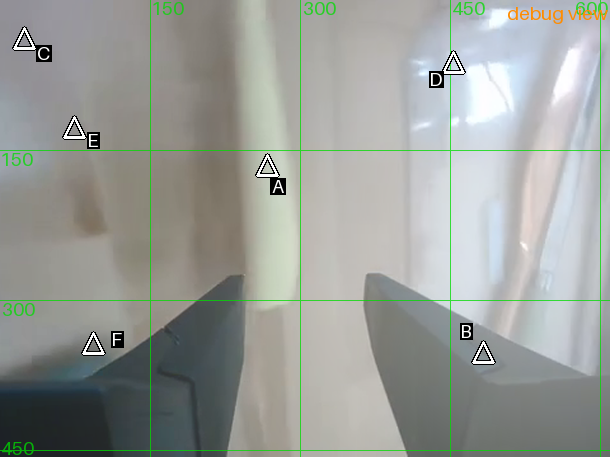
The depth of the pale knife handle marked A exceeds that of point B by 7.9 cm.
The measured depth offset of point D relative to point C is 6.9 cm.
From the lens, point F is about 13.7 cm away.
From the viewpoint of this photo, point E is 12.1 cm away.
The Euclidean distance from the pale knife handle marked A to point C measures 8.2 cm.
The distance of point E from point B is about 12.3 cm.
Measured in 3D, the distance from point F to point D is 18.0 cm.
